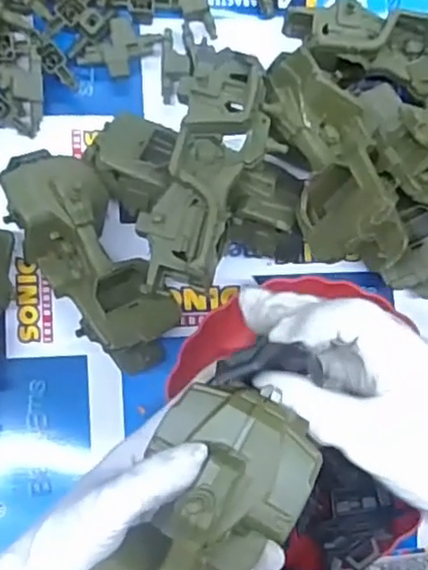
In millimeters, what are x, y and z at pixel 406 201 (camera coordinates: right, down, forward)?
(161, -68, 546)

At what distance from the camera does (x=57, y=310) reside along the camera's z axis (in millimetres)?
586

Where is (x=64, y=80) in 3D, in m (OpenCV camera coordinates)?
(-0.132, -0.178, 0.617)

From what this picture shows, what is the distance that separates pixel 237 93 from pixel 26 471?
351mm

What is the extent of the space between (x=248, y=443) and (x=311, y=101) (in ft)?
1.087

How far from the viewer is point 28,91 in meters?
0.611

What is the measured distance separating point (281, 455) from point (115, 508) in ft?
0.268

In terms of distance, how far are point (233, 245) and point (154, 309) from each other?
4.71 inches

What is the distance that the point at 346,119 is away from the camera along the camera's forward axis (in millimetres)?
559

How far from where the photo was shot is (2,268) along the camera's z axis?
1.801ft

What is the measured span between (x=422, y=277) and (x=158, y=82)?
304 millimetres

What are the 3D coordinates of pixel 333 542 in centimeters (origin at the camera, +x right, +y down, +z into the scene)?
(9.7, 21.0, 50.3)

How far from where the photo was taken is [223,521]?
0.952ft

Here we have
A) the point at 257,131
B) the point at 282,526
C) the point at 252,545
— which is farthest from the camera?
the point at 257,131

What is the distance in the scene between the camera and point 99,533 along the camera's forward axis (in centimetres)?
30.2

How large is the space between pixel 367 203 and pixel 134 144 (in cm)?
20.1

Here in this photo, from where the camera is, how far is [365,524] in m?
0.510

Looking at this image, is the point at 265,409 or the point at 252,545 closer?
the point at 265,409

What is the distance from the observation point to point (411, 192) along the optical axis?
1.693 feet

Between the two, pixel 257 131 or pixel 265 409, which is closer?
pixel 265 409

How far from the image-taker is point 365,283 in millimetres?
602

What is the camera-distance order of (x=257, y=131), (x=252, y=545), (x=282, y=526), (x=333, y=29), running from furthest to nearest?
1. (x=333, y=29)
2. (x=257, y=131)
3. (x=252, y=545)
4. (x=282, y=526)
